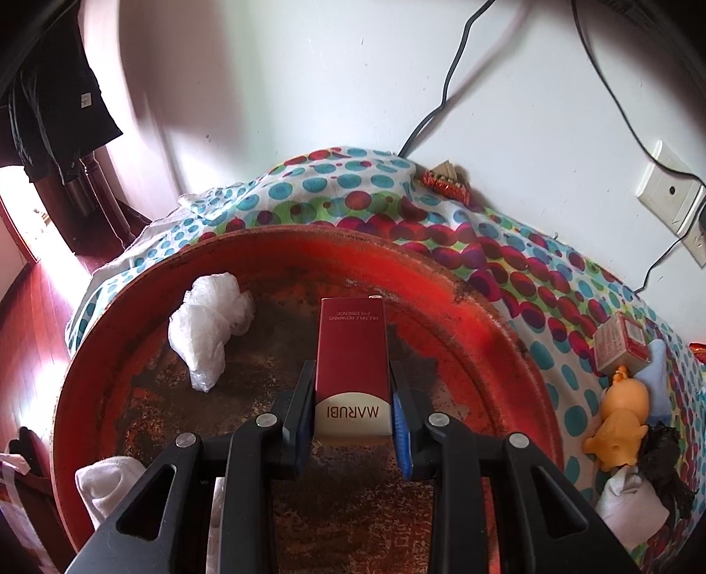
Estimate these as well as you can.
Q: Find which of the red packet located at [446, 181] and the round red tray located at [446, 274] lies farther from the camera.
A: The red packet.
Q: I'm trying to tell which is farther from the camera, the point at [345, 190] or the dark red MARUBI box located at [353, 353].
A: The point at [345, 190].
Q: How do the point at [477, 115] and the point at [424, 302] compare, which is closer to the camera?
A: The point at [424, 302].
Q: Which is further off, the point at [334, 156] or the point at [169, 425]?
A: The point at [334, 156].
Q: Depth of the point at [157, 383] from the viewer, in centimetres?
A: 15 cm.
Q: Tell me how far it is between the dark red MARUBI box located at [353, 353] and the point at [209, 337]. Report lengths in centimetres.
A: 9 cm.
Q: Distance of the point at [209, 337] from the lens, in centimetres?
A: 14 cm.
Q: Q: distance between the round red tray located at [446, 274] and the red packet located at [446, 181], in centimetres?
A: 18 cm.
